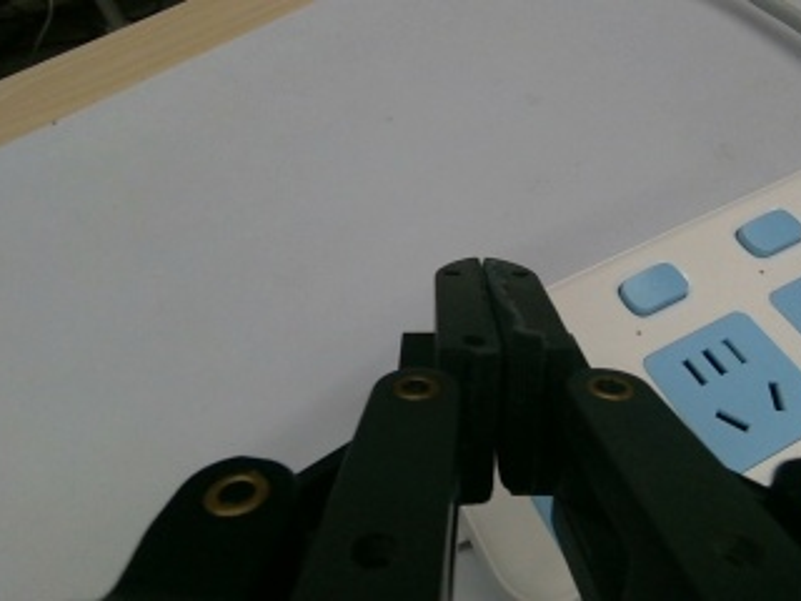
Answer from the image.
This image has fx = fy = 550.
Q: Camera distance of the blue switch seen at 654,289?
A: I'd say 15.1 centimetres.
Q: Could you tell me the width of the blue switch seen at 654,289?
A: My estimate is 1.1 centimetres.
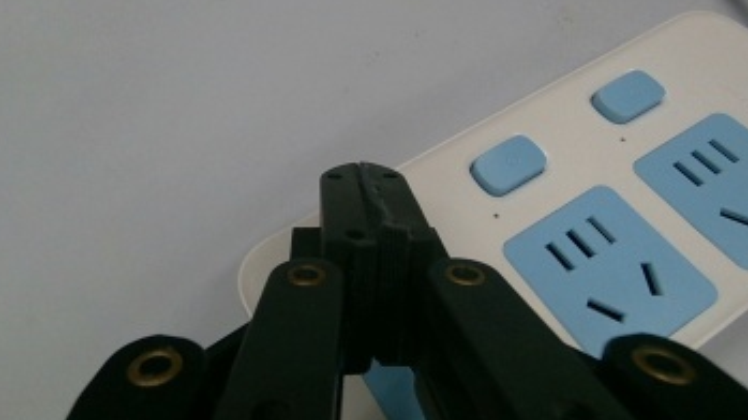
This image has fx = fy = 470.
Q: Camera distance of the blue switch seen at 511,163?
A: I'd say 11.7 centimetres.
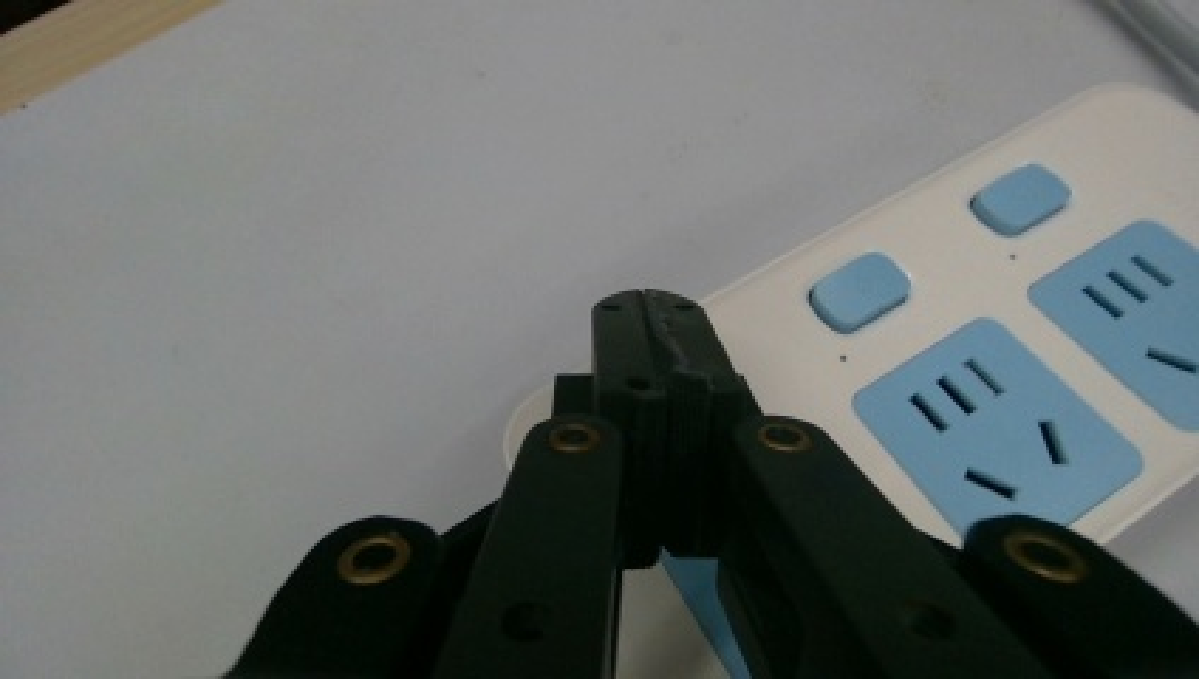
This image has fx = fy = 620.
Q: Camera distance of the blue switch seen at 863,289?
A: I'd say 11.6 centimetres.
